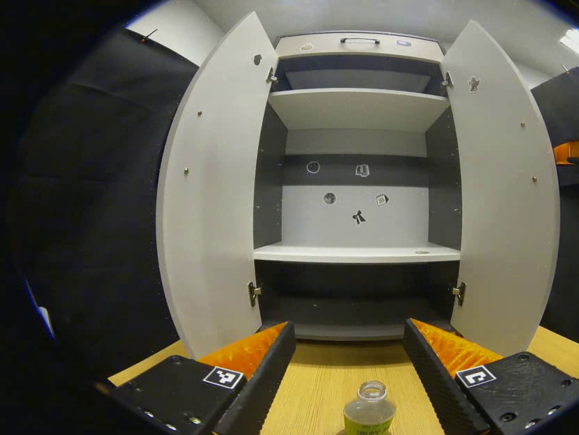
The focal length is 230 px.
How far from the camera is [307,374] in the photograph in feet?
1.35

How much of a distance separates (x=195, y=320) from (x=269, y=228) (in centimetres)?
38.5

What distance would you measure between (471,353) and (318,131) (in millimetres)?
749

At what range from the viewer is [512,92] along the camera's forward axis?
0.15 meters

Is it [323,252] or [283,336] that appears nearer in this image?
[283,336]

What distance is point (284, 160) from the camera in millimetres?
711

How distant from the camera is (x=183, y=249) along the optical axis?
0.830 feet

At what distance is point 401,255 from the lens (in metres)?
0.40

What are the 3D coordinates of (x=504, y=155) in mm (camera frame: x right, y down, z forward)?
(316, -118, 207)

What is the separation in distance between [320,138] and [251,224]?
0.43 m

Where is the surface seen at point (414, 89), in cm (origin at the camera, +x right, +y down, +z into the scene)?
(37.6, -50.3, 54.5)

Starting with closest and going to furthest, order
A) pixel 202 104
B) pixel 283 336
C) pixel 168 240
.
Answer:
pixel 283 336 → pixel 168 240 → pixel 202 104

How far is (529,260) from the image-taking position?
0.15 m

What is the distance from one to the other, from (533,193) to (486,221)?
0.13 m

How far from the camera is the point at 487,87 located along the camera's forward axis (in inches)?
8.14

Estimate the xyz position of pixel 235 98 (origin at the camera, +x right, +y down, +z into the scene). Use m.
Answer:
(-0.113, -0.238, 0.343)

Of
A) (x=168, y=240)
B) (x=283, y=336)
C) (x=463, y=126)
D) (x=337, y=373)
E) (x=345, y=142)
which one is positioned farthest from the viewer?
(x=345, y=142)

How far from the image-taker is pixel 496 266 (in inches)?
9.00

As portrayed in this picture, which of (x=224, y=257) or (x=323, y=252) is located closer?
(x=224, y=257)

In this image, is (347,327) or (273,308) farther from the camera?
(273,308)

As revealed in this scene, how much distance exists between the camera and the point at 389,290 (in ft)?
2.02

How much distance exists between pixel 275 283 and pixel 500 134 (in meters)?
0.65

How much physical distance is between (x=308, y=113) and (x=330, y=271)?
54.3cm
